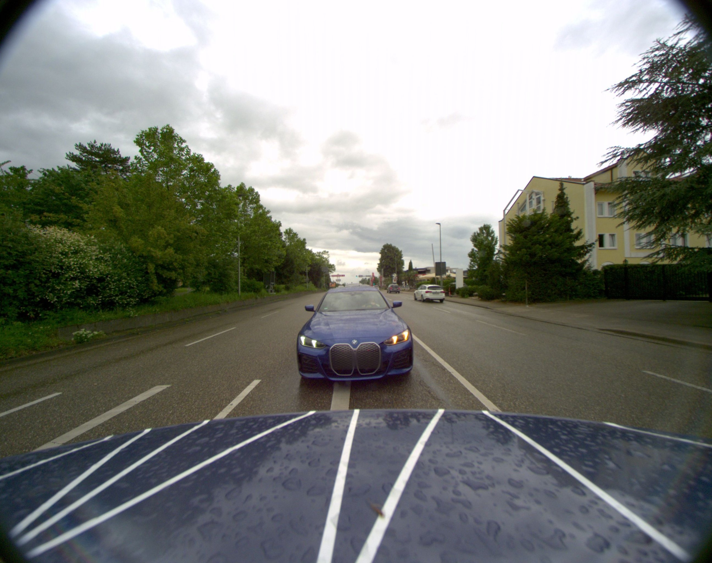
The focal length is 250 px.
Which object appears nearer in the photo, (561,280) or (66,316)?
(66,316)

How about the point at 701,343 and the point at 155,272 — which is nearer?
the point at 701,343

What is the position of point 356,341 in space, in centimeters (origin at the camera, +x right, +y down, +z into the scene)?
(-2, 83, 366)

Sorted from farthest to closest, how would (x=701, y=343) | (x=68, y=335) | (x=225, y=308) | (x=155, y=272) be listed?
(x=225, y=308), (x=155, y=272), (x=68, y=335), (x=701, y=343)

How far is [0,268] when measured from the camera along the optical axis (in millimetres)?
6400

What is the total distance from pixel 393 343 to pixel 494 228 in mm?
47399

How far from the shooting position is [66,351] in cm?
715

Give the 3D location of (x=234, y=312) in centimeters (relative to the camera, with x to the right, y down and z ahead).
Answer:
(-841, 196, 1719)

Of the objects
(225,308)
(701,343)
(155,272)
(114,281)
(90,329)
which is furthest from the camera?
(225,308)

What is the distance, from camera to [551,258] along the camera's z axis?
589 inches

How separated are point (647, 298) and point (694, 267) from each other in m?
6.07

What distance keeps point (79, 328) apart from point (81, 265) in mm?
2032

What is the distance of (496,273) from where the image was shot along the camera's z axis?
17750mm

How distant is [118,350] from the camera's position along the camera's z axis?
7.57 metres

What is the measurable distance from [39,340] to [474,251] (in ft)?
158

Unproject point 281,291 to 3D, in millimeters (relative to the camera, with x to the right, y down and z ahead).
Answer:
(-9561, 943, 31291)

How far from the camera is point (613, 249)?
24678 millimetres

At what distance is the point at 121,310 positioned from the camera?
34.0 feet

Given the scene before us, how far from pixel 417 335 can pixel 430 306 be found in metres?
11.0

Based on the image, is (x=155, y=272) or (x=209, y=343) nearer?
(x=209, y=343)

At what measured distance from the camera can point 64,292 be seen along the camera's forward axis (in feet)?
25.6

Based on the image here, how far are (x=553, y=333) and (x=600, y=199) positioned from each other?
2631 cm

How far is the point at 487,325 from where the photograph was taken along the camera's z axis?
9.63 meters
